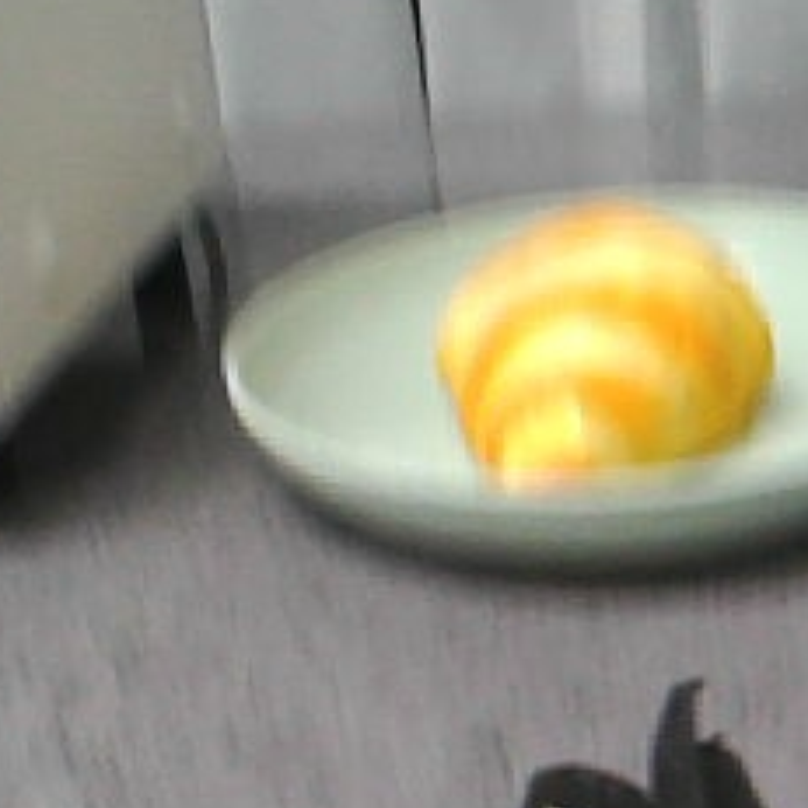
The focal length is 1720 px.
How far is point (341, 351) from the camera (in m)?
0.469
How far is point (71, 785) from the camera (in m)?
0.314
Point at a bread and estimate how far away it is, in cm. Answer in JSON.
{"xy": [606, 341], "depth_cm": 38.9}
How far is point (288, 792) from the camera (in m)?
0.308
